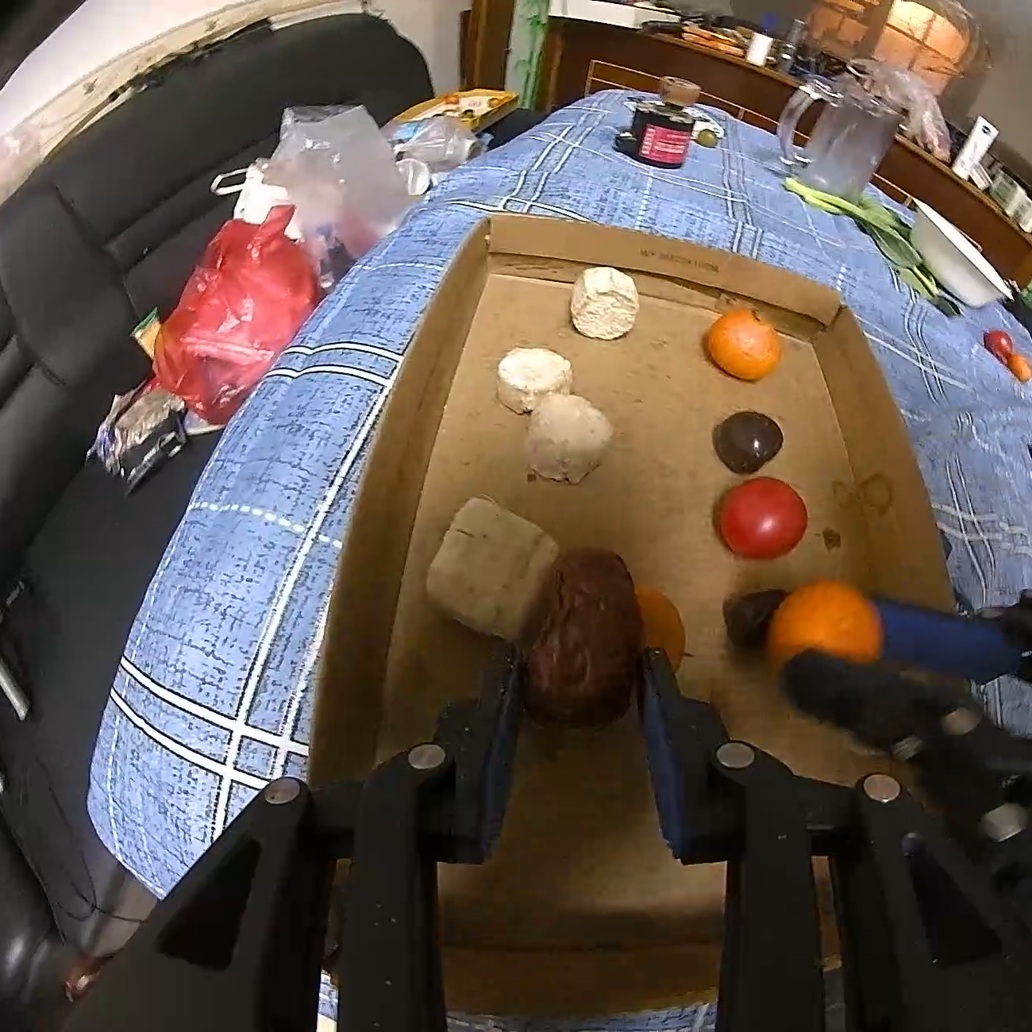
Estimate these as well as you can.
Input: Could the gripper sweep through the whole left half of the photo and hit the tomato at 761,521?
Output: no
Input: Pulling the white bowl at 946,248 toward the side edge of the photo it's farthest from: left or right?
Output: left
